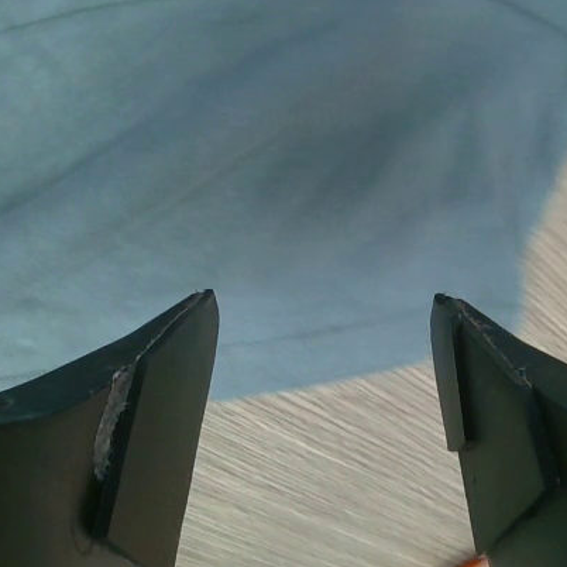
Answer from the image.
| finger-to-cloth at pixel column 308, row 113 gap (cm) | 5.5 |
